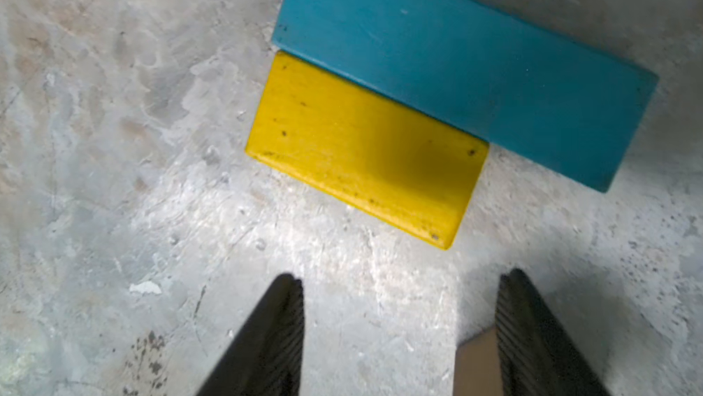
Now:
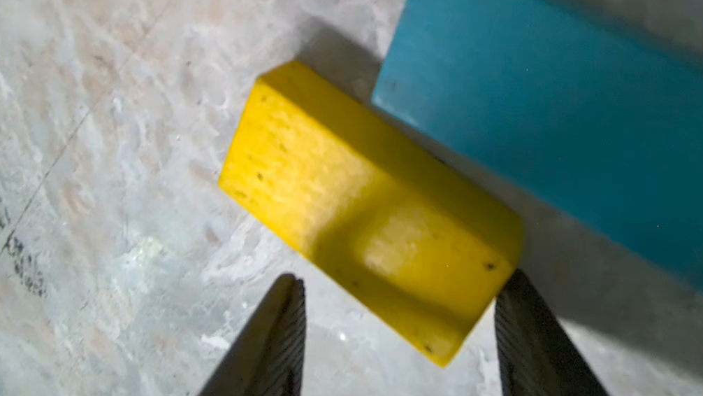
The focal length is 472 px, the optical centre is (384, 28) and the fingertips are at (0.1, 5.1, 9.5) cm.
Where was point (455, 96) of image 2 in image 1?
[328, 32]
